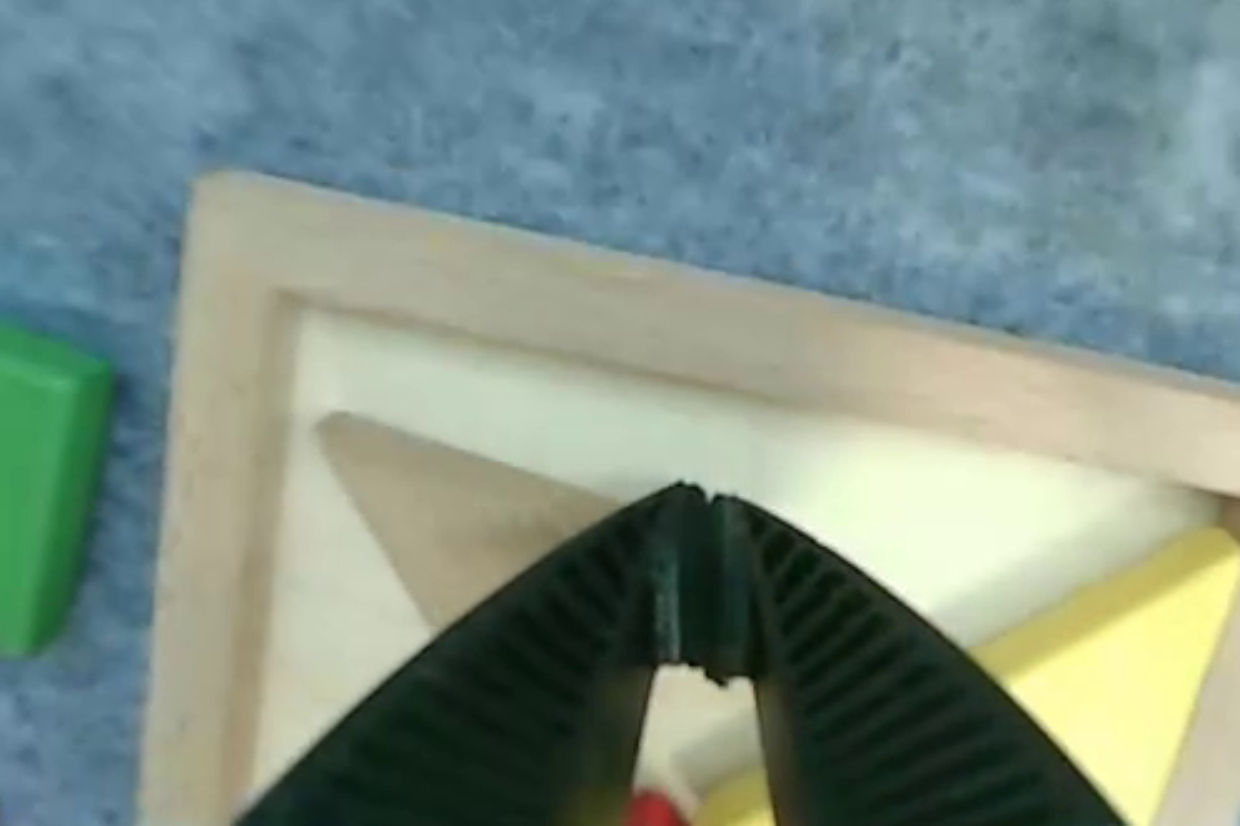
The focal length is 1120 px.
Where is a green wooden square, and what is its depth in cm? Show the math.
Pixel: (31, 400)
Edges: (29, 335), (29, 652)
Size in pixels = 652 - 335 = 317 px
Physical size ≈ 3.5 cm
Distance = focal length · physical size / size in pixels = 1120 · 3.5 / 317 = 12.4 cm
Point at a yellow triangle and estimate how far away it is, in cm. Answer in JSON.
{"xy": [1106, 667], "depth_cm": 12.0}
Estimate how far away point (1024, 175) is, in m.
0.116
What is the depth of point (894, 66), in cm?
11.4
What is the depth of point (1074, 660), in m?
0.120
